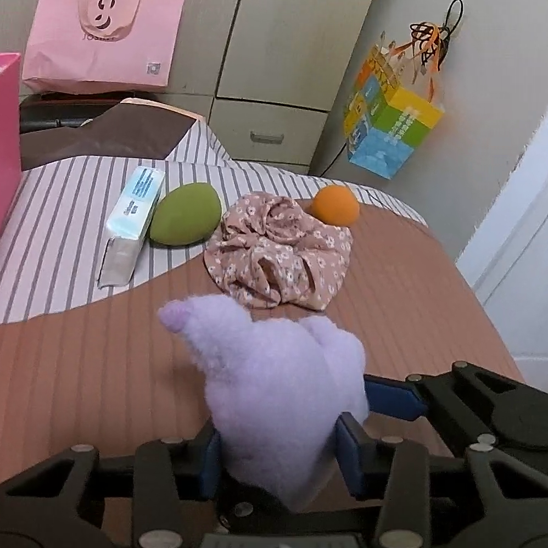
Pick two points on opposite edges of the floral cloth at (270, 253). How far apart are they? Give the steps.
Real span ≈ 9.4 cm
Endpoints: (218, 228), (341, 288)
Span in pixels = √((341 - 218)² + (288 - 228)²) = 137 px
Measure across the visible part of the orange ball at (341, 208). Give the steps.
Real span ≈ 4.0 cm
Endpoints: (316, 193), (357, 218)
Span in pixels = √((357 - 316)² + (218 - 193)²) = 48 px
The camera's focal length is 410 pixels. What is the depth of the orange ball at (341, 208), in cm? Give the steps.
Distance from the camera = focal length · real span / span in pixels = 410 · 4.0 / 48 = 34.2 cm
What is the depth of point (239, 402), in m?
0.13
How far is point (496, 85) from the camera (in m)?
0.55
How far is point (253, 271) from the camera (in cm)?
24.4
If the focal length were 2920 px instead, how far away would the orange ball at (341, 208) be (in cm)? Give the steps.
Distance from the camera = focal length · real span / span in pixels = 2920 · 4.0 / 48 = 243.3 cm
